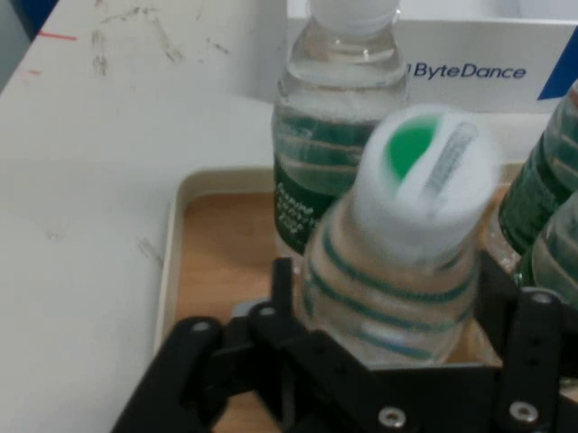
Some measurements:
Judging from the image, how far is the box wall at [469, 69] from the point at [312, 16]? (in inches)
=> Around 8.2 inches.
Estimate the distance between the camera and the box wall at [469, 69]. (in inches)
=> Around 14.6 inches.
Relative to the camera, is the point at [229, 87] nearer than the point at [192, 312]? True or false?
=> False.
Give me the depth of the point at [332, 121]. (in inches)
=> Around 8.5 inches.
Could you tell me how far apart the point at [192, 312] and the point at [332, 121] really are? (in inches)
=> Around 5.8 inches.
Tell me the distance from the viewpoint to the point at [330, 179]. (in inches)
=> Around 9.4 inches.
Tell me how far into the scene the point at [9, 347] sits, measured from the camera. (in inches)
=> Around 12.0 inches.
